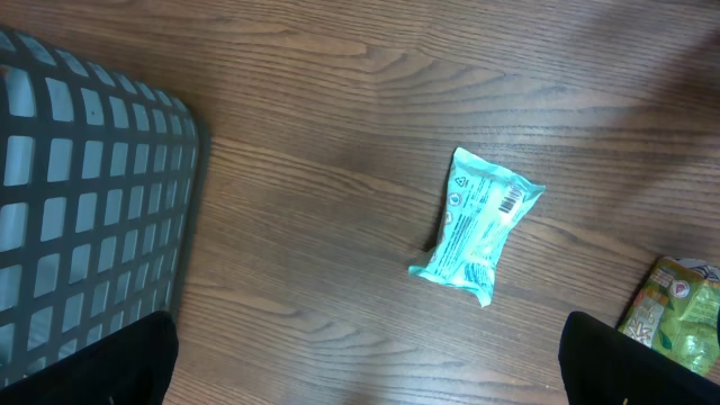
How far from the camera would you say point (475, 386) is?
375 millimetres

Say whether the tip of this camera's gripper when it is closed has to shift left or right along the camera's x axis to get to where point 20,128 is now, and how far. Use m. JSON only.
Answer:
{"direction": "left", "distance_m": 0.170}

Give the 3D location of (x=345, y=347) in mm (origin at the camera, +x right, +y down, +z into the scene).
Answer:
(-17, 156, 397)

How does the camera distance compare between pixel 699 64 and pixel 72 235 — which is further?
pixel 699 64

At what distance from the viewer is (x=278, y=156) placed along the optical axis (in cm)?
38.5

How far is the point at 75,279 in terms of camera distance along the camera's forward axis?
0.795 feet

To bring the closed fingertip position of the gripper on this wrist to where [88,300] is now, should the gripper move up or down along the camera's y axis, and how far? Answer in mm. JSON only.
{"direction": "down", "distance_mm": 36}

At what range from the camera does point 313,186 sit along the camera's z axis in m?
0.38

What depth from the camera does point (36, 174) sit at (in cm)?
19.5

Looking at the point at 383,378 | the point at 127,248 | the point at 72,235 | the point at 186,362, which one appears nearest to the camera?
the point at 72,235

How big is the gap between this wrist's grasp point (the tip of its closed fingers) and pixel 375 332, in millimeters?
311

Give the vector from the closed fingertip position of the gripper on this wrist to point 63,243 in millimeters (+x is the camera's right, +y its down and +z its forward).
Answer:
(-184, -9, 129)

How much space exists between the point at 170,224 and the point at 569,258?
376mm

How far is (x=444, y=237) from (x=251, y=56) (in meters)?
0.27

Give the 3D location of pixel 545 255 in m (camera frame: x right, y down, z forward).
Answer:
(0.175, 0.050, 0.347)

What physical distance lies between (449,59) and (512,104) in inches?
2.84

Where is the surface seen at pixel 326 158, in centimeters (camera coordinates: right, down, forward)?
(-3.6, -4.7, 37.5)

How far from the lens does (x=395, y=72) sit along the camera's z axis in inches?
13.89

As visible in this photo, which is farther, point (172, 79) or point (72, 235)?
point (172, 79)

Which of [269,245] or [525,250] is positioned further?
[269,245]

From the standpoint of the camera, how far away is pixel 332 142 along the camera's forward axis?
1.222ft

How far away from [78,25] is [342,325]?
0.45 meters

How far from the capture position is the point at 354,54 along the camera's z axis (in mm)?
358

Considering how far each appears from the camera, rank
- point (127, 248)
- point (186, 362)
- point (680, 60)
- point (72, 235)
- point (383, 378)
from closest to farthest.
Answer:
point (72, 235) < point (127, 248) < point (680, 60) < point (383, 378) < point (186, 362)

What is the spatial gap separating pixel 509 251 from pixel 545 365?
120 millimetres

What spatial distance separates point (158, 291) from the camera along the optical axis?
35.3 cm

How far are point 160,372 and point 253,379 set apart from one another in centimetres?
38.0
